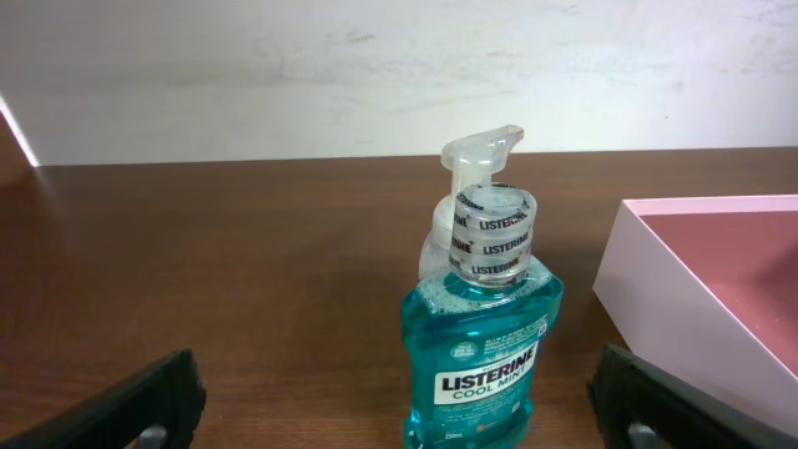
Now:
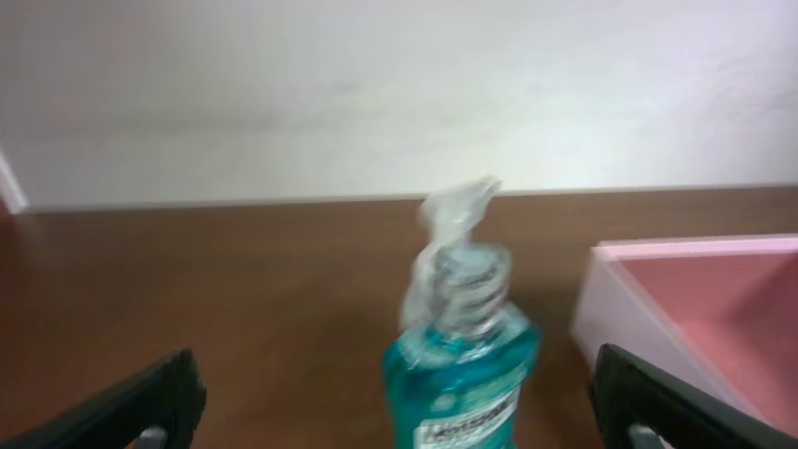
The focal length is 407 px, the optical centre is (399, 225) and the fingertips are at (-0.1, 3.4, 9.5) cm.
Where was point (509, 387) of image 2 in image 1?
[528, 341]
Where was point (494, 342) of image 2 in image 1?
[518, 291]
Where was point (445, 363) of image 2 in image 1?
[467, 308]
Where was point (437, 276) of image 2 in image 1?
[457, 219]
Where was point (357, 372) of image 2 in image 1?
[369, 327]
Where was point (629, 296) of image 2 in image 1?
[659, 250]
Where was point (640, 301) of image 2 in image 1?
[672, 255]
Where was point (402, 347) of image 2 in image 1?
[421, 293]
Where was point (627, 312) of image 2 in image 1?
[656, 268]
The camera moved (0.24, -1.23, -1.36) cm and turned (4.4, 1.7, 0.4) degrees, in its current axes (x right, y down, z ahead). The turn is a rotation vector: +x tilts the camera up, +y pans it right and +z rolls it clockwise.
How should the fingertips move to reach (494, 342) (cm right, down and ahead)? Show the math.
In image 1: (518, 291)
Lens distortion: small
Corrected for the turn = (518, 291) rotated by (-4.4, -1.7, -0.4) degrees = (507, 322)
Disparity in y = 322 - 342 = -20 px
Pixels from centre = 322 - 225 = 97 px
Depth = (focal length · move down - pixels from centre · move ahead) / disparity = (407 · (-1.23) - 97 · (-1.36)) / (-20) = (-500.61 - (-131.92)) / (-20) = -368.69 / (-20) = 18.4 cm
Right of the camera = (x - centre x) · depth / focal length = (494 - 399) · 18.4 / 407 = 4.3 cm
Down from the camera = (y - centre y) · depth / focal length = (342 - 225) · 18.4 / 407 = 5.3 cm
From the fingertips = (right, down, depth) - fingertips = (4.3, 5.3, 18.4) - (-0.1, 3.4, 9.5) = (4.4, 1.9, 8.9) cm
Between the fingers? no
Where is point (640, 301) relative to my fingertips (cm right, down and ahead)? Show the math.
In image 1: (672, 255)
Lens distortion: small
Corrected for the turn = (672, 255) rotated by (-4.4, -1.7, -0.4) degrees = (657, 284)
Disparity in x = 657 - 640 = 17 px
Pixels from centre = 657 - 399 = 258 px
Depth = (focal length · move right - pixels from centre · move ahead) / disparity = (407 · 0.24 - 258 · (-1.36)) / 17 = (97.68 - (-350.88)) / 17 = 448.56 / 17 = 26.4 cm
Right of the camera ≈ 15.8 cm
Down from the camera ≈ 5.0 cm
From the fingertips = (right, down, depth) - fingertips = (15.8, 5.0, 26.4) - (-0.1, 3.4, 9.5) = (15.9, 1.6, 16.9) cm
Between the fingers? no
